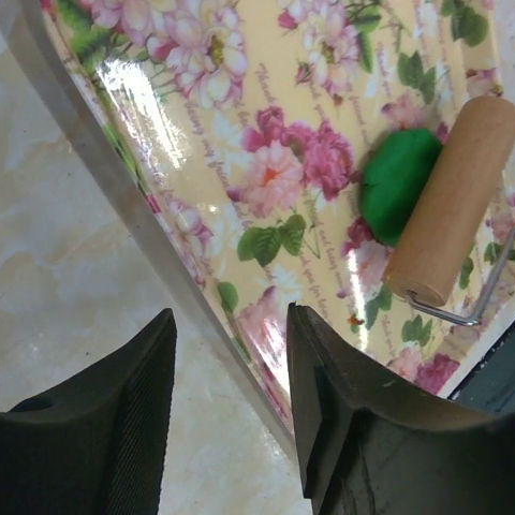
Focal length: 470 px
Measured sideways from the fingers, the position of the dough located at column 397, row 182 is 7.9 centimeters to the right.
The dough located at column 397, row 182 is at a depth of 22.9 centimeters.
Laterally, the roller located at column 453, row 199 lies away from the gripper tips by 10.1 centimeters to the right.
